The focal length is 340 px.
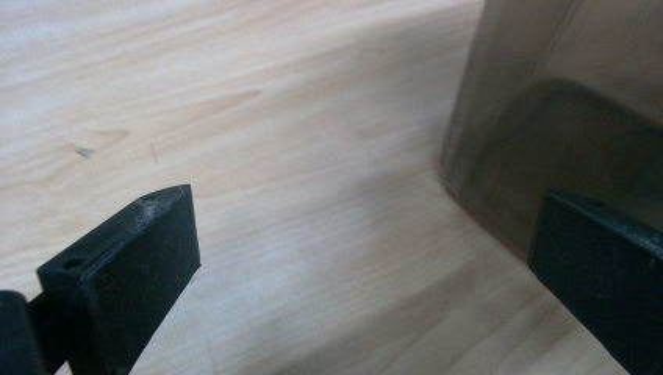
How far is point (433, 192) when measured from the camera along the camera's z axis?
15.8 cm

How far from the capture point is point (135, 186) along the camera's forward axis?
158mm

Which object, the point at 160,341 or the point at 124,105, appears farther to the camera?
the point at 124,105

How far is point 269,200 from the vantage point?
155mm

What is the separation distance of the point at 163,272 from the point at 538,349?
0.129m

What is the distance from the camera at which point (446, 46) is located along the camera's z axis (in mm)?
218

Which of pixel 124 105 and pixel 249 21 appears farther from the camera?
pixel 249 21

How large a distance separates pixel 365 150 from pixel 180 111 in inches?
4.03

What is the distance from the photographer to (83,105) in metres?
0.186

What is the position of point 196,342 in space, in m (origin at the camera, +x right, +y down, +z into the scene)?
(-0.049, 0.056, 0.122)

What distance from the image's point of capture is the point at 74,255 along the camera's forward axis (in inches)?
2.24

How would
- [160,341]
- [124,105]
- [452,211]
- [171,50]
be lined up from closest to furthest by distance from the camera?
1. [160,341]
2. [452,211]
3. [124,105]
4. [171,50]

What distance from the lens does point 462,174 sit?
148 mm

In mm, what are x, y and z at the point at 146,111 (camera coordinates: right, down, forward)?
(-101, -42, 184)

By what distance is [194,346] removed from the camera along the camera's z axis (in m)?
0.122

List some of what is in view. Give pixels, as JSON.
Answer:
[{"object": "smoky box wall", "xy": [563, 94]}]

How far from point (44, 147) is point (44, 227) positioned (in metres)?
0.049

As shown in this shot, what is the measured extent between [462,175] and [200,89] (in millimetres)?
148
